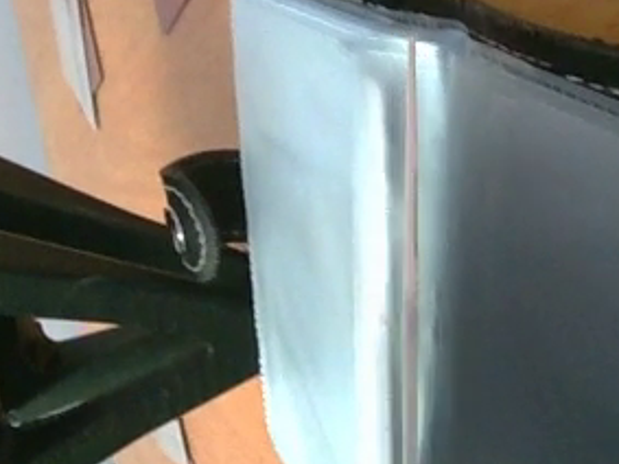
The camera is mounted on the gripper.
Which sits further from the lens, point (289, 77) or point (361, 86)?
point (289, 77)
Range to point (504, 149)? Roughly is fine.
about 89mm
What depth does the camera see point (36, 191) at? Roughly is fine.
about 197mm
